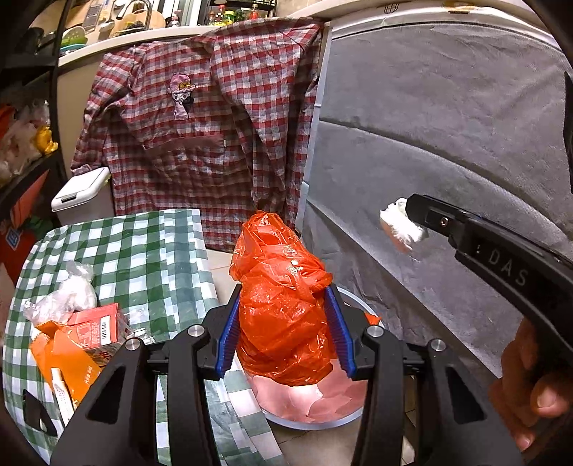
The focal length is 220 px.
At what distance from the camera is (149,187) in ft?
2.292

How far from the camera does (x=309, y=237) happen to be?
538mm

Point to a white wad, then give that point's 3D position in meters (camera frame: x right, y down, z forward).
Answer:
(401, 229), at (0.075, -0.002, 0.131)

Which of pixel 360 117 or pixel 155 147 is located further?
pixel 155 147

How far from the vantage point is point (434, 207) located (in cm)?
11.1

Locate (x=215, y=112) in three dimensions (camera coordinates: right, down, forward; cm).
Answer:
(-20.6, -34.6, 54.0)

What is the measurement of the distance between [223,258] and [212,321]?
0.742 metres

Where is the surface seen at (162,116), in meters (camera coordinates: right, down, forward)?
(-0.401, -0.376, 0.552)

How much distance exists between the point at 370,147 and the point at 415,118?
9.9 centimetres

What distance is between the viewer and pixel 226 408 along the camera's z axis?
0.172 metres

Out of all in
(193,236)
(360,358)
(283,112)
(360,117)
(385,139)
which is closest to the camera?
(360,358)

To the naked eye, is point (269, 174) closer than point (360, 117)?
No

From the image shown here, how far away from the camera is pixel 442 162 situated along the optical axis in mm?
214

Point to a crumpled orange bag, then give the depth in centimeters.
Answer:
(283, 308), 10.5 centimeters

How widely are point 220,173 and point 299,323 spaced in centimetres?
60.9

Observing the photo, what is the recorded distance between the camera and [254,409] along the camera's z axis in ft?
0.585

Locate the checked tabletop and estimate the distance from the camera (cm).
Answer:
(143,247), 34.6 cm

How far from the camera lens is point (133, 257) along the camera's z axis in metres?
0.325

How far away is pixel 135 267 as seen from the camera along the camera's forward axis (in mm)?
307

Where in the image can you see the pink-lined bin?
[312, 409]

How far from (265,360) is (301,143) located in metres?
0.495
